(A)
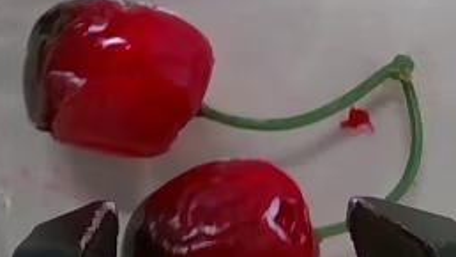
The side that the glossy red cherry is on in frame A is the left.
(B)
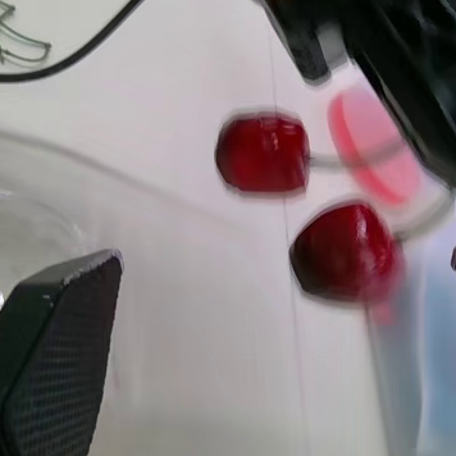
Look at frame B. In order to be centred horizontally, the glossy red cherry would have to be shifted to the left.
